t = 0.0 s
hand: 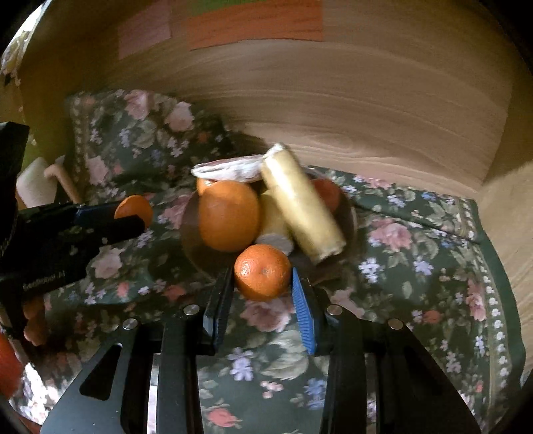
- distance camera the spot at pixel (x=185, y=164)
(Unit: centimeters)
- 28 cm
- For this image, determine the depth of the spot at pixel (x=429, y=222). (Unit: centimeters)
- 21 cm
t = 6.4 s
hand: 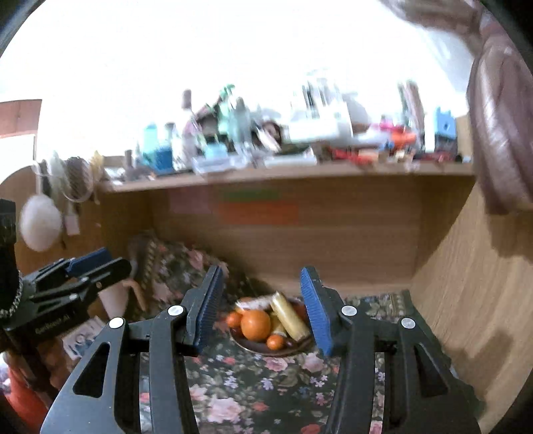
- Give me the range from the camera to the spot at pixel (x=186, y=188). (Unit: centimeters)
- 56 cm
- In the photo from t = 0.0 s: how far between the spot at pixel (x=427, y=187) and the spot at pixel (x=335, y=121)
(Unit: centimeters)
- 19 cm
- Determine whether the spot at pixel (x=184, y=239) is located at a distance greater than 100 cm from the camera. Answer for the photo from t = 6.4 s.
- No
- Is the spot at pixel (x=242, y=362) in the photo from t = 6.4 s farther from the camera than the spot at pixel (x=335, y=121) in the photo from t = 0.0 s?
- Yes
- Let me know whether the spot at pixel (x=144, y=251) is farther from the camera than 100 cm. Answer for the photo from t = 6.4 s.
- No
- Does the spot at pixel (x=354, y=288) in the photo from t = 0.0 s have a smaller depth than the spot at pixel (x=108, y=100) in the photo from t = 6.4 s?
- Yes
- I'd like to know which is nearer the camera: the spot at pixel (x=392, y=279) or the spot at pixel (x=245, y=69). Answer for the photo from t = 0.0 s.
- The spot at pixel (x=392, y=279)
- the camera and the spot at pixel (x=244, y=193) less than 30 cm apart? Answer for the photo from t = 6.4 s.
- No
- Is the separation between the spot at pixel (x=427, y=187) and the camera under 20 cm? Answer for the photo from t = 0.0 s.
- No
